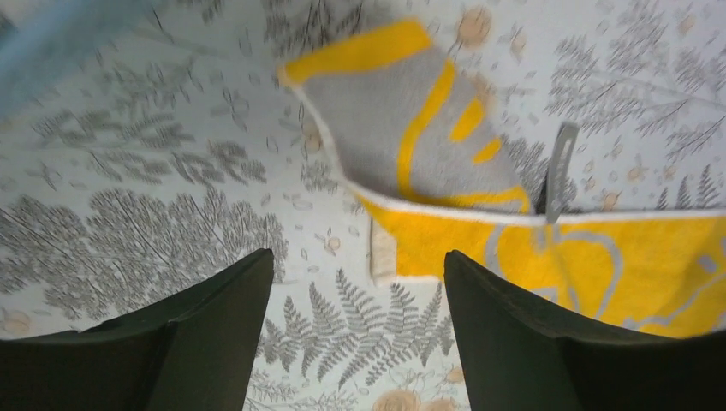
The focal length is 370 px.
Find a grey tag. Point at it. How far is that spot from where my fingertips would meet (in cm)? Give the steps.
Where the fingertips would meet: pixel (358, 258), depth ≈ 14.9 cm
Grey tag: pixel (561, 158), depth ≈ 24.4 cm
Forward = object depth - fingertip depth = 24.4 - 14.9 = 9.5 cm
Right of the fingertips ≈ 13.4 cm
Down from the fingertips ≈ -5.3 cm
Total distance = sqrt(forward^2 + right^2 + down^2) = sqrt(9.5^2 + 13.4^2 + (-5.3)^2) = 17.3 cm
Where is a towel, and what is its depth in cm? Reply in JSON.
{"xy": [628, 267], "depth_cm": 29.3}
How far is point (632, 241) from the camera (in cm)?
28.5
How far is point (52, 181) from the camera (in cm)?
18.1
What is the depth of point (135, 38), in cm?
16.8
